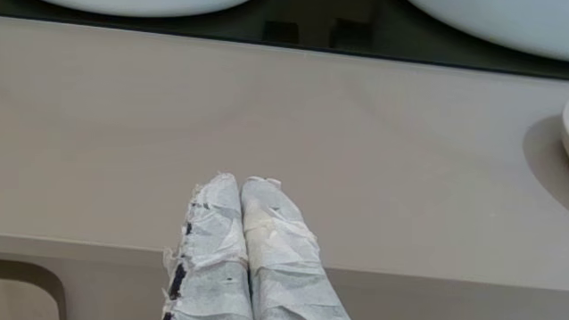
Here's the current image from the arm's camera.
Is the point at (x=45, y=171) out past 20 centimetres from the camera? yes
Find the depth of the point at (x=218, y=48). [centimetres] 53.9 centimetres
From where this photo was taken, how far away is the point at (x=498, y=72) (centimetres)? 60.0 centimetres
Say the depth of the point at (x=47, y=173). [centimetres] 35.7 centimetres
